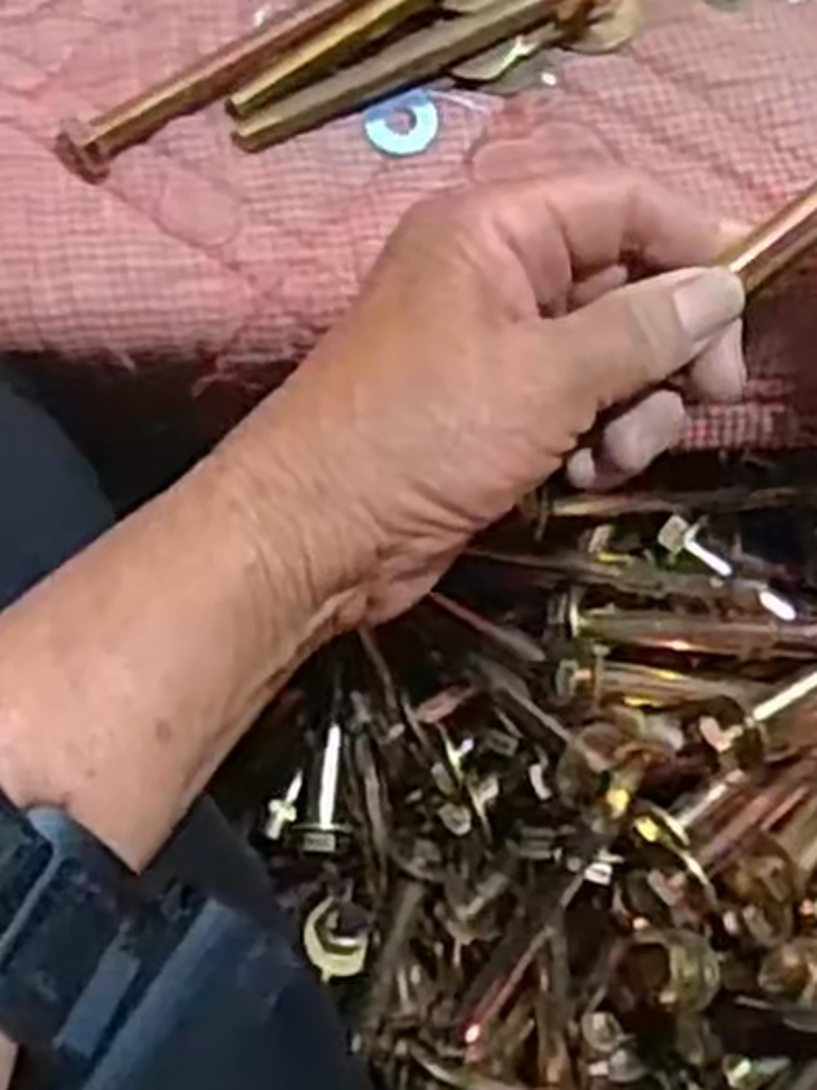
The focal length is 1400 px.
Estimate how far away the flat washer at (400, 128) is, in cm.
38.0
